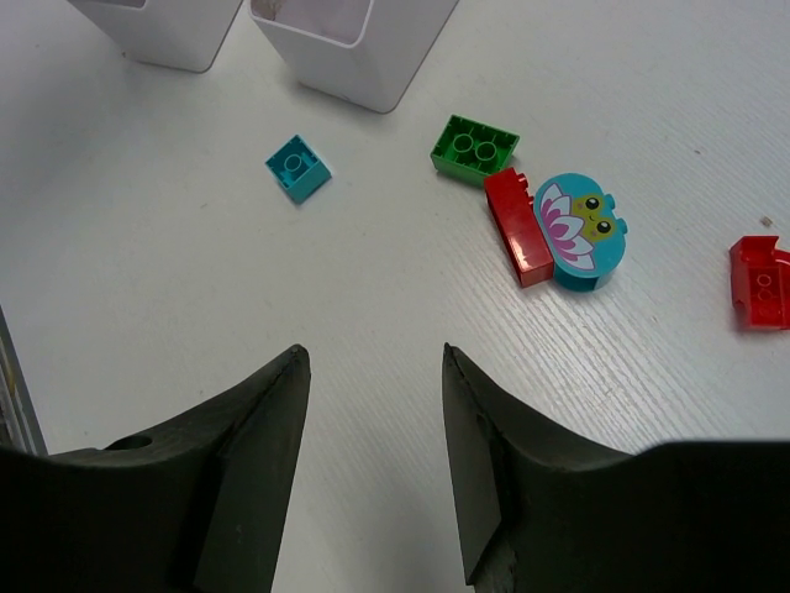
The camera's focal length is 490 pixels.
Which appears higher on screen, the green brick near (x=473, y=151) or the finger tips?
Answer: The green brick near (x=473, y=151).
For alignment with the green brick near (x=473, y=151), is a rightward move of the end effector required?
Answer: yes
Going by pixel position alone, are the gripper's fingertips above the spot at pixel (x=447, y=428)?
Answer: Yes.
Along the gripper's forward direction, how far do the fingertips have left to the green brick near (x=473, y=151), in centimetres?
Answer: Roughly 18.8cm.
